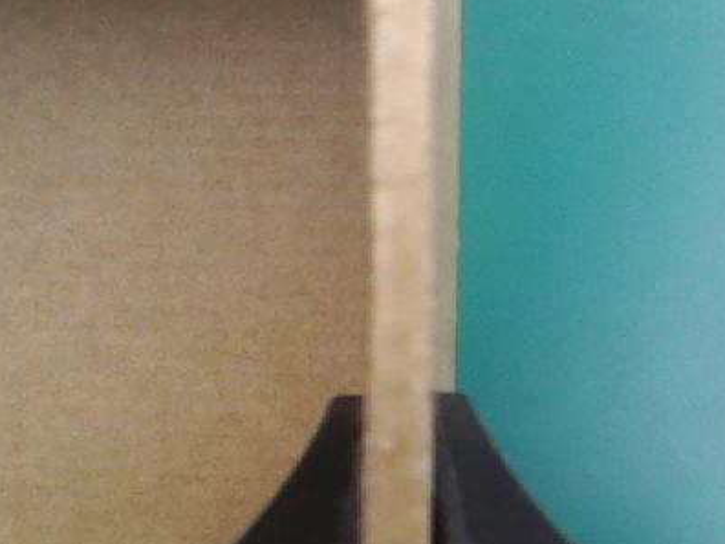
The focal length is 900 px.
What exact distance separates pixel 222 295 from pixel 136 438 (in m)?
0.032

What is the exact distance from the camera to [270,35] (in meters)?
0.167

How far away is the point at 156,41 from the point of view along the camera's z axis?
0.169 meters

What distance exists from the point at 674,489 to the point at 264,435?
279mm

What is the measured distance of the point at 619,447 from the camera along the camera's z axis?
0.415m

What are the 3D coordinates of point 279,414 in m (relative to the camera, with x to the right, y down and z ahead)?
(-0.016, 0.027, 0.176)

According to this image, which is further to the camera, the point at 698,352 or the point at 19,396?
the point at 698,352

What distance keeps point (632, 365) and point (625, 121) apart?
13.4cm

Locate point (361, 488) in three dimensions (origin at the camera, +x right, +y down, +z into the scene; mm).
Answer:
(0, 22, 93)

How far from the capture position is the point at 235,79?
0.169 m

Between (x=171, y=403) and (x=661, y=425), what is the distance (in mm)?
295

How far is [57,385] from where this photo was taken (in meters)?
0.178

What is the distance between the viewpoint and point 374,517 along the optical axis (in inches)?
3.39

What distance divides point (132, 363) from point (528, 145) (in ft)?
1.162

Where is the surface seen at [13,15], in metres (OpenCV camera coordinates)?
(-0.066, -0.048, 0.171)

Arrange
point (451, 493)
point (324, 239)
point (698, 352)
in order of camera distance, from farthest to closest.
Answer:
point (698, 352), point (324, 239), point (451, 493)

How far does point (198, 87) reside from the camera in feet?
0.557

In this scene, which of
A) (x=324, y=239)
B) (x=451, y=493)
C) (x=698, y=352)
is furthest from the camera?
(x=698, y=352)

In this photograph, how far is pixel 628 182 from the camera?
1.518ft

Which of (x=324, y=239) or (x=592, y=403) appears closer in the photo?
(x=324, y=239)

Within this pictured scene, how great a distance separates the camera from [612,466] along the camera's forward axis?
1.355ft

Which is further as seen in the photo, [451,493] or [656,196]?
[656,196]

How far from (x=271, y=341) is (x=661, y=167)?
33.8cm
